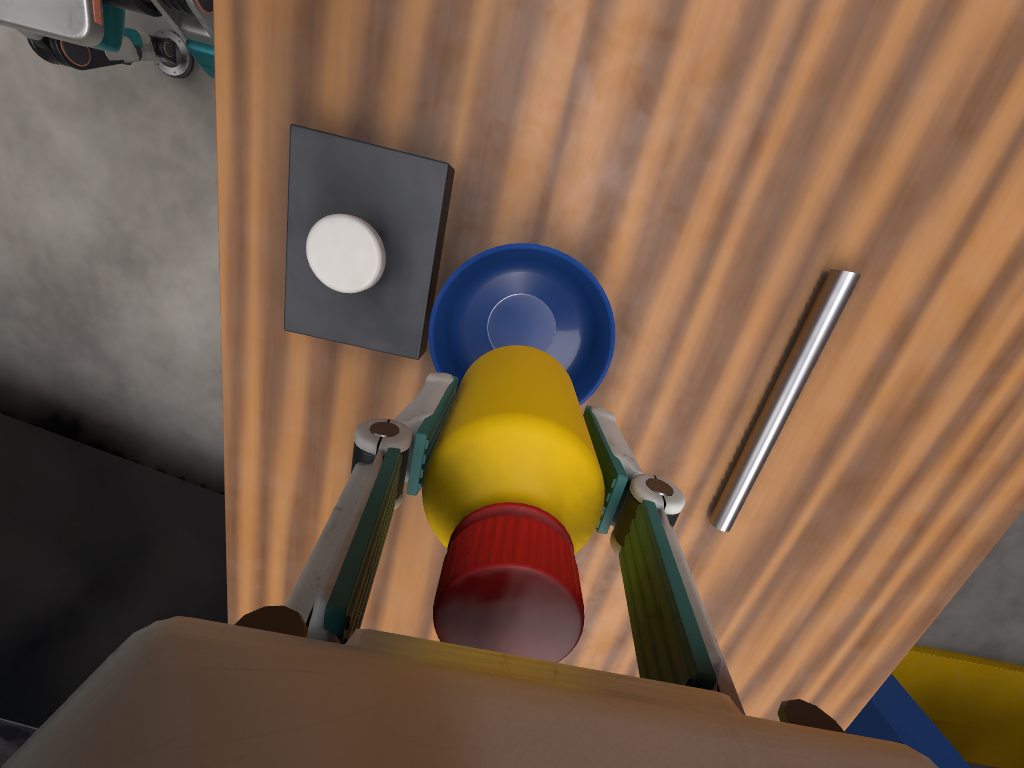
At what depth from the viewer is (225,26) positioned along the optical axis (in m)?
0.303

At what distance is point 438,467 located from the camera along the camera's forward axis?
4.83 inches

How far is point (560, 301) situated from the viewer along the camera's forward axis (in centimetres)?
35.6

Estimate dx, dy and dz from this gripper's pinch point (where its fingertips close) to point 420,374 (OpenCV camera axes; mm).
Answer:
(-91, -30, 225)

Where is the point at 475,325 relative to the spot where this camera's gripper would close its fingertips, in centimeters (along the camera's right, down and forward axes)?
(-3.5, -7.3, 19.4)

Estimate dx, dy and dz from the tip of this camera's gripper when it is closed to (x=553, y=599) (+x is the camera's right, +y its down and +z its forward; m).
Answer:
(0.007, 0.026, -0.085)

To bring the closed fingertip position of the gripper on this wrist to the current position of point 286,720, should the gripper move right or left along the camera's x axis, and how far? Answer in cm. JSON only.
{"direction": "left", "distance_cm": 2.3}

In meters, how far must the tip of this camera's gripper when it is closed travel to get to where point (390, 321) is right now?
0.219

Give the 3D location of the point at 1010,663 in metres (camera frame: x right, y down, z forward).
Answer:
(2.077, 1.165, 1.688)

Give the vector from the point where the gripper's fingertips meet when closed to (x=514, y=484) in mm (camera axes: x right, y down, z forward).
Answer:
(-1, 7, -60)

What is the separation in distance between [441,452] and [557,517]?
1.55 inches

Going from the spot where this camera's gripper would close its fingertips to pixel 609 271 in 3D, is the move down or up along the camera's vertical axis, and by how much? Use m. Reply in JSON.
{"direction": "up", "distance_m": 0.120}

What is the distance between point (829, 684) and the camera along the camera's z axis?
534mm

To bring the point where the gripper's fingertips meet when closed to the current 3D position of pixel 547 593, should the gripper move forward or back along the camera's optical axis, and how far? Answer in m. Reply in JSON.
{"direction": "back", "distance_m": 0.085}

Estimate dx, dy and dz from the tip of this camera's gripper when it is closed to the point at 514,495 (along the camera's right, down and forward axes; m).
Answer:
(-0.001, 0.010, -0.061)

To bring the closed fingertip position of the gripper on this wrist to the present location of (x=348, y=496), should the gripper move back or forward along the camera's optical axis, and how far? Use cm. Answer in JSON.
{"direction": "back", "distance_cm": 6.8}

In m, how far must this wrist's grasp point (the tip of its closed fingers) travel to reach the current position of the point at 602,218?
0.247

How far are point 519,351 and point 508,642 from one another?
0.397 feet

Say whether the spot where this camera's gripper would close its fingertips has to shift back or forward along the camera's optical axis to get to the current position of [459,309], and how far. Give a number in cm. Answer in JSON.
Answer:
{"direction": "forward", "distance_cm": 18.1}

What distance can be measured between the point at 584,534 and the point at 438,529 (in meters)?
0.046
